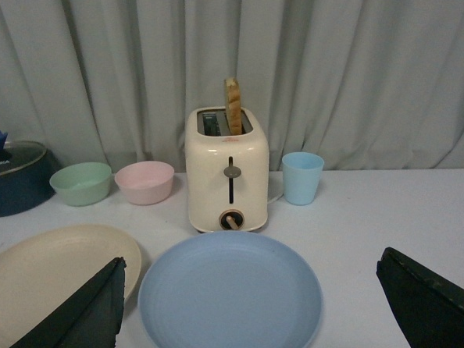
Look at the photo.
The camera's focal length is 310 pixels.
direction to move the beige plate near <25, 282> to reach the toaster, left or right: right
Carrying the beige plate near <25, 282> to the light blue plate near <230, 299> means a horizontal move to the right in the frame.
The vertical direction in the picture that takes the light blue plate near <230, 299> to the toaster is up.
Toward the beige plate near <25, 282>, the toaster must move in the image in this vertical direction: down.
